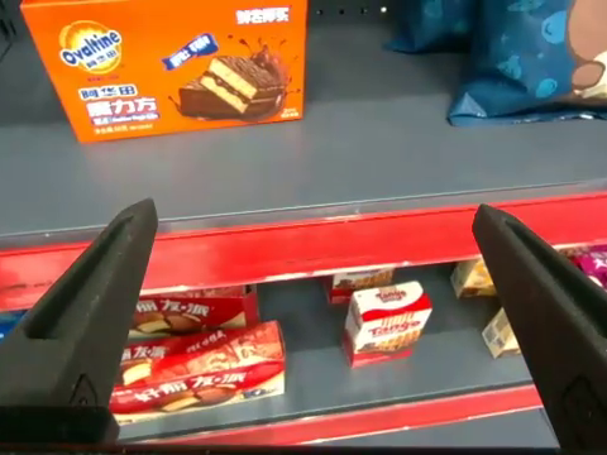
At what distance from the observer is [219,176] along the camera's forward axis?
0.30 m

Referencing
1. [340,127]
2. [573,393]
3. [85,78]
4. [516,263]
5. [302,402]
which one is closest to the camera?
[573,393]

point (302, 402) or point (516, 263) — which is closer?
point (516, 263)

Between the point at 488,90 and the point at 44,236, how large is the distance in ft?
1.16

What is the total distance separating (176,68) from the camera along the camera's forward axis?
298mm

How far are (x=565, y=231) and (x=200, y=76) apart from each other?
0.30 meters

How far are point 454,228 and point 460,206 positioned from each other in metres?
0.02

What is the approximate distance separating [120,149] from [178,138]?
0.150 ft

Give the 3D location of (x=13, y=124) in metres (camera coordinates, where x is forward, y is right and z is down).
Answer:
(0.330, -0.238, -0.085)

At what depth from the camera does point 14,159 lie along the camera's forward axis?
0.30 metres

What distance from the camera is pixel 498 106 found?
348mm

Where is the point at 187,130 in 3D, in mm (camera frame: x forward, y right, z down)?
(339, -95, -80)

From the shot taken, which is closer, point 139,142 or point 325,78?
point 139,142

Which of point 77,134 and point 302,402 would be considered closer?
point 77,134

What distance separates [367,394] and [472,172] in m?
0.42

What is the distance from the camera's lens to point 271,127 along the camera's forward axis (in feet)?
1.15

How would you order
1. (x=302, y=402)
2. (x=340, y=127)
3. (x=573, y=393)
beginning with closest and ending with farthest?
1. (x=573, y=393)
2. (x=340, y=127)
3. (x=302, y=402)

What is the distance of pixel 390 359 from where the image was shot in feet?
2.15

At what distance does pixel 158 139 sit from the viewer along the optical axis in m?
0.33

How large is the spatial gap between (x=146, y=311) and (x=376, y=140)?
41.2 cm

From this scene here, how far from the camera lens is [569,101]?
341mm

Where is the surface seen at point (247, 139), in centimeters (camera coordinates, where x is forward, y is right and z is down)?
(33.8, -4.6, -7.2)

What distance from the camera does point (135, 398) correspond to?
50.4 centimetres
